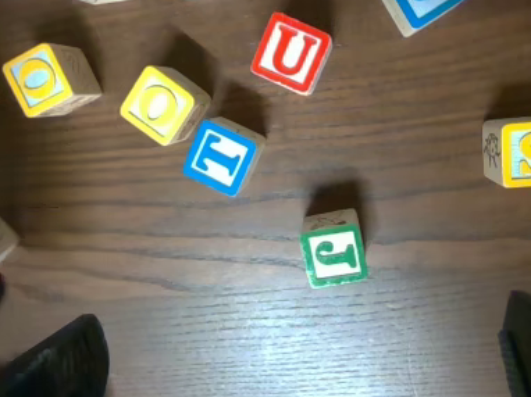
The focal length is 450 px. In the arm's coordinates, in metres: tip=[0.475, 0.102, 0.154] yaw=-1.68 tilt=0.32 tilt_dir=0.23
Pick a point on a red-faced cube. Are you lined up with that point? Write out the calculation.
Red-faced cube: at (296, 46)
Where the gripper would land: (323, 204)
Offset right in the image ≈ -0.012 m
Offset up in the image ≈ 0.081 m
Image right, in the arm's axes = (cos(yaw), sin(yaw)) = (cos(-1.68), sin(-1.68)) = (-0.109, -0.994)
Image up, in the arm's axes = (-sin(yaw), cos(yaw)) = (0.994, -0.109)
Move = offset right · image right + offset up · image up = -0.012 · (-0.109, -0.994) + 0.081 · (0.994, -0.109) = (0.082, 0.003) m
Goal = tip + move = (0.475, 0.102) + (0.082, 0.003) = (0.557, 0.105) m
Distance to move = √(0.082² + 0.003²) = 0.082 m
Lined up (within 0.02 m)? 0.082 ≥ 0.02, so no
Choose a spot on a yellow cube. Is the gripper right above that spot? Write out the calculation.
Yellow cube: at (49, 74)
Where the gripper would land: (323, 204)
Offset right in the image ≈ -0.136 m
Offset up in the image ≈ 0.069 m
Image right, in the arm's axes = (cos(yaw), sin(yaw)) = (cos(-1.68), sin(-1.68)) = (-0.109, -0.994)
Image up, in the arm's axes = (-sin(yaw), cos(yaw)) = (0.994, -0.109)
Move = offset right · image right + offset up · image up = -0.136 · (-0.109, -0.994) + 0.069 · (0.994, -0.109) = (0.083, 0.128) m
Goal = tip + move = (0.475, 0.102) + (0.083, 0.128) = (0.558, 0.230) m
Distance to move = √(0.083² + 0.128²) = 0.153 m
Lined up (within 0.02 m)? 0.153 ≥ 0.02, so no
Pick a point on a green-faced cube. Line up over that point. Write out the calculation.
Green-faced cube: at (332, 250)
Where the gripper would land: (323, 204)
Offset right in the image ≈ 0.007 m
Offset up in the image ≈ -0.017 m
Image right, in the arm's axes = (cos(yaw), sin(yaw)) = (cos(-1.68), sin(-1.68)) = (-0.109, -0.994)
Image up, in the arm's axes = (-sin(yaw), cos(yaw)) = (0.994, -0.109)
Move = offset right · image right + offset up · image up = 0.007 · (-0.109, -0.994) + (-0.017) · (0.994, -0.109) = (-0.018, -0.005) m
Goal = tip + move = (0.475, 0.102) + (-0.018, -0.005) = (0.457, 0.097) m
Distance to move = √((-0.018)² + (-0.005)²) = 0.019 m
Lined up before moving (within 0.02 m)? 0.019 < 0.02, so yes
